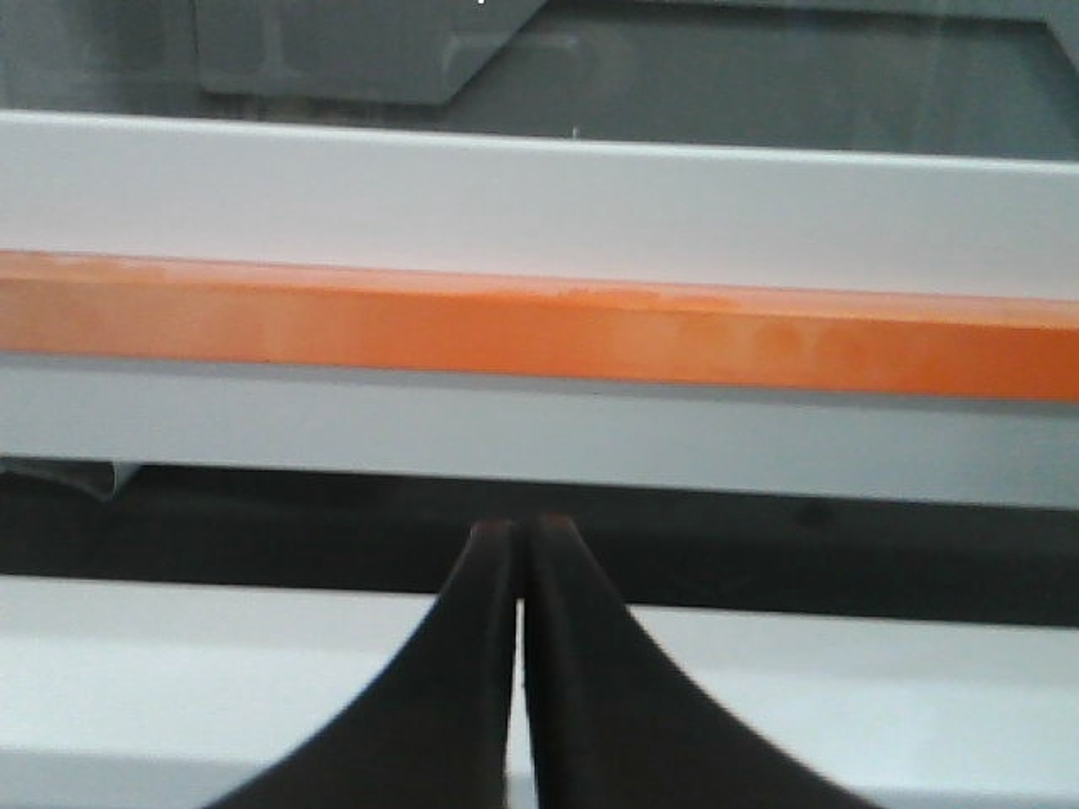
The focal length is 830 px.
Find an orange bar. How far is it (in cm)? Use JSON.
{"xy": [540, 329], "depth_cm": 21.7}
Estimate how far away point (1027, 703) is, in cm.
22.3
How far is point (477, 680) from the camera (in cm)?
7.6
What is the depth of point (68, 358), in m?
0.228
